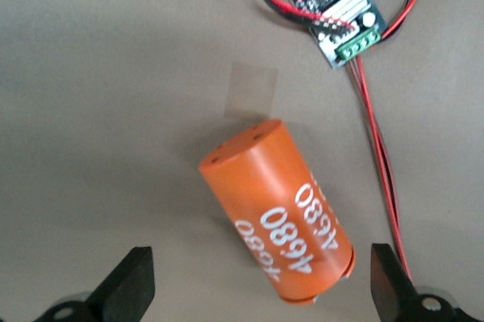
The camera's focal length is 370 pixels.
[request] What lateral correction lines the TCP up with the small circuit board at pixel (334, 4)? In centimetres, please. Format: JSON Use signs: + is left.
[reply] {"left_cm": -3.4}
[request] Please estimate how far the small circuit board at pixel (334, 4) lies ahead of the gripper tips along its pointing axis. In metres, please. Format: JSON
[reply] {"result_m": 0.029}
